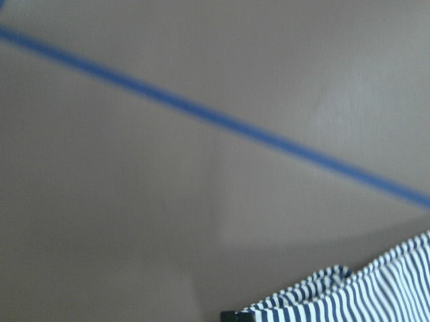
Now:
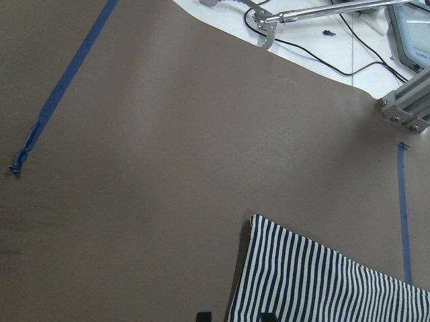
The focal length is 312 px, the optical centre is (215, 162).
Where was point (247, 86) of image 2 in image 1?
out of view
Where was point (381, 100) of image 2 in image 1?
out of view
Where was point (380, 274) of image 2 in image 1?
out of view
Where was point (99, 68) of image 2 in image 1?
out of view
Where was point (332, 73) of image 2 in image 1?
out of view
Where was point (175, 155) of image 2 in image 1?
out of view
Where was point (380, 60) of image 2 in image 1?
out of view
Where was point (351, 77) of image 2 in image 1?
out of view
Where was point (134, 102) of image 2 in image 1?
out of view
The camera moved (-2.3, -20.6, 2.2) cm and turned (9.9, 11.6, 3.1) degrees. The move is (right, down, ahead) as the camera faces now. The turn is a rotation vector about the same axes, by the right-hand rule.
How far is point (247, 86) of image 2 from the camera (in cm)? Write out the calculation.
In image 1: out of view, so can't triangulate
Depth ≈ 36.9 cm
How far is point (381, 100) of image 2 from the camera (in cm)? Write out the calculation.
In image 1: out of view, so can't triangulate
Depth ≈ 42.6 cm
